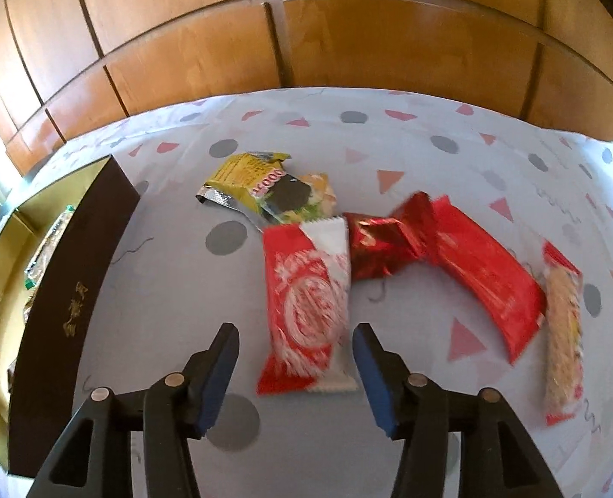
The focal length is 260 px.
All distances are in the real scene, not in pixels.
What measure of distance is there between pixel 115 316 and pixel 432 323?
0.670 ft

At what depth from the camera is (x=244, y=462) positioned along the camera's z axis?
0.095 metres

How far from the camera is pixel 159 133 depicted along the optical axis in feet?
0.994

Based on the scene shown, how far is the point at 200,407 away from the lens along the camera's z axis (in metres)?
0.060

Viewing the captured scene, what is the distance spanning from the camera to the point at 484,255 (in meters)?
0.138

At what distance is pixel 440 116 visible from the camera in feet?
0.849

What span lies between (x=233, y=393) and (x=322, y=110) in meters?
0.289

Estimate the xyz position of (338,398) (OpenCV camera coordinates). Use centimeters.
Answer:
(1.6, 7.3, 11.4)

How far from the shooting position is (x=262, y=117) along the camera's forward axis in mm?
280

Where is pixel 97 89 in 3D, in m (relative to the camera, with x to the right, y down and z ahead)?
(-0.468, -0.374, 0.374)

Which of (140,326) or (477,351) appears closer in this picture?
(477,351)

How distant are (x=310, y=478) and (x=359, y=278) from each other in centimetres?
11.2

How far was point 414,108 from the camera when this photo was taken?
27.1cm

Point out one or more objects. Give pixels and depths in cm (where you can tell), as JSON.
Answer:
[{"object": "dark red foil packet", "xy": [376, 244], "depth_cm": 13.5}, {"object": "long red packet", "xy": [481, 272], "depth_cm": 13.2}, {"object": "biscuit pack", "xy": [563, 328]}, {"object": "yellow packet", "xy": [258, 182], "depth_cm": 16.9}]

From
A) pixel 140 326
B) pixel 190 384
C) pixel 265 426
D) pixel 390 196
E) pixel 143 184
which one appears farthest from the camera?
pixel 143 184

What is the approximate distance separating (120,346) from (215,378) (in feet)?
0.350

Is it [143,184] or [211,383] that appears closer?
[211,383]

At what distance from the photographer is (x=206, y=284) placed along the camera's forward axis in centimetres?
15.7
